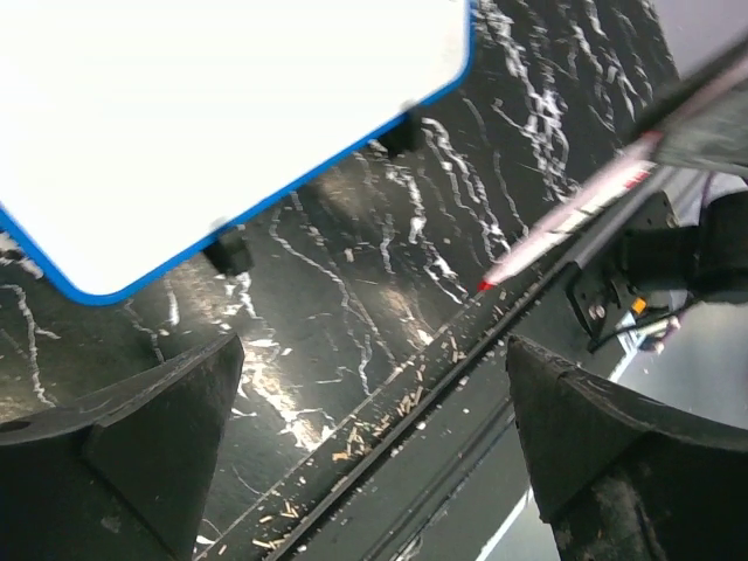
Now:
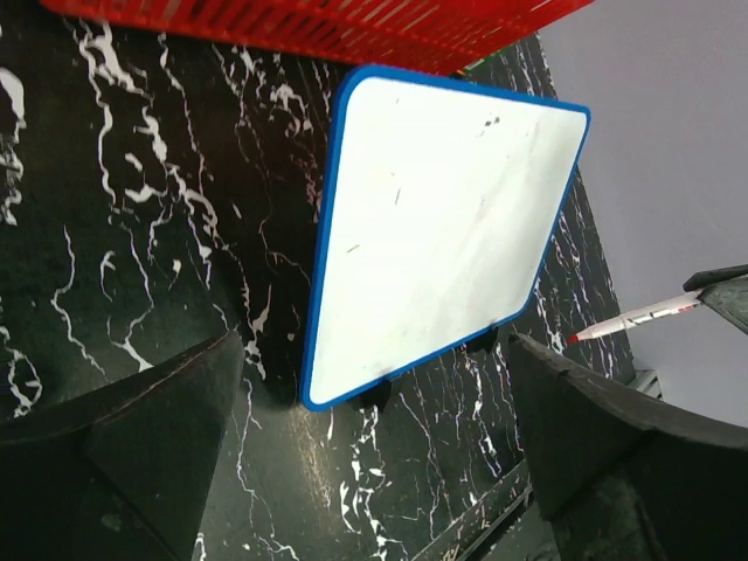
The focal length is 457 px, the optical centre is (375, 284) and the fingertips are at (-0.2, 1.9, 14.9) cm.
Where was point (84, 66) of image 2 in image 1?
out of view
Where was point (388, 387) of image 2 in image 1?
[236, 242]
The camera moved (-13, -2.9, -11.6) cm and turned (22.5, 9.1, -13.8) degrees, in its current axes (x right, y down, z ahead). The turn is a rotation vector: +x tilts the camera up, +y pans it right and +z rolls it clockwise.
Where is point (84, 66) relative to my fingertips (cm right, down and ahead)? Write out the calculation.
Match in image 1: out of view, so can't triangulate
Depth ≈ 26.8 cm
Right of the camera ≈ -17.3 cm
Down from the camera ≈ -13.0 cm
Offset = (right, down, depth) − fingertips = (-17.3, -13.0, 26.8) − (-0.2, 1.9, 14.9) = (-17.1, -14.9, 11.9) cm
Would closing now pinch that exact spot? no
